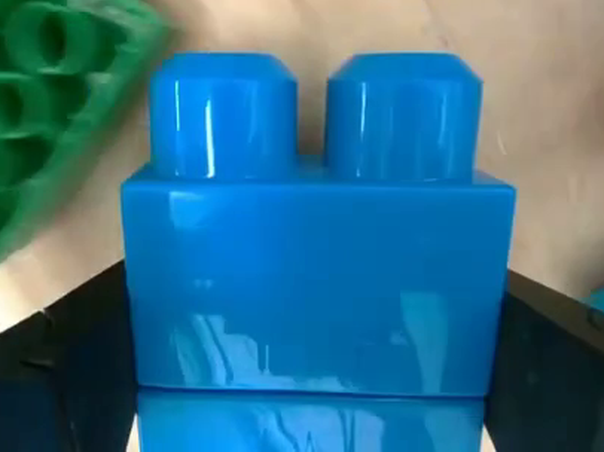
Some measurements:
Input: Which piece, left or right, would the two-stud blue block near (x=319, y=259) land in if the picture were sliced top to bottom at a point between the green block near (x=5, y=161) and the two-stud blue block near (x=319, y=259)?
Output: right
Input: If this camera image were flipped horizontally once, which side of the green block near (x=5, y=161) would the two-stud blue block near (x=319, y=259) be on: left or right?
Output: left
